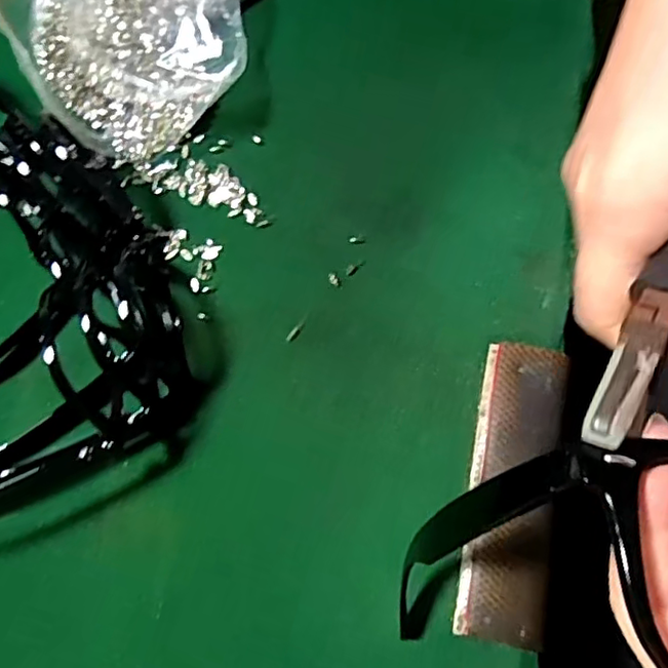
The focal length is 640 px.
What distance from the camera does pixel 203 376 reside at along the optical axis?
280 millimetres

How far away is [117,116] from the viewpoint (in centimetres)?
30.9

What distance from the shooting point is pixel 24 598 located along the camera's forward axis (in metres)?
0.255

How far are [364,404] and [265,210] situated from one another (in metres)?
0.102

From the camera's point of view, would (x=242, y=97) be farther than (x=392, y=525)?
Yes

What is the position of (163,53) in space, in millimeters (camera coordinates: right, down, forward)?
(-85, -139, 304)

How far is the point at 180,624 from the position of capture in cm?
25.7

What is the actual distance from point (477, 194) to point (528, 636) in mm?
190

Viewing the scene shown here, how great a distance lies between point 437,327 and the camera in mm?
290

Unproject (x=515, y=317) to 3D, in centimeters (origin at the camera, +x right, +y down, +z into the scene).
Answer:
(8.0, -0.8, 29.2)

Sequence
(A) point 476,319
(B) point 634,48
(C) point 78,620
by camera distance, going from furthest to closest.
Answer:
1. (A) point 476,319
2. (C) point 78,620
3. (B) point 634,48

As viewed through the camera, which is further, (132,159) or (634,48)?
(132,159)

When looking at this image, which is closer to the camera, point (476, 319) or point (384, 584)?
point (384, 584)

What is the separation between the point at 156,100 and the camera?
307 millimetres

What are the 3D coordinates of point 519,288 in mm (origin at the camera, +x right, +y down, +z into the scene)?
(83, -21, 294)

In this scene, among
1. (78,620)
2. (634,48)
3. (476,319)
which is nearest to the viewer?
(634,48)

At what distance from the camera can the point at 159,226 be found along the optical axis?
297 mm

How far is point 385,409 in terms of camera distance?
28.2 cm

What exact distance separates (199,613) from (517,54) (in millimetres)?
301

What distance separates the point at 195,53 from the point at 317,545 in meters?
0.234

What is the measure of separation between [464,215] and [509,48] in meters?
0.096

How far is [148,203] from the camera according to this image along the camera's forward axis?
0.983 feet

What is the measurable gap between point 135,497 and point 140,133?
0.568ft
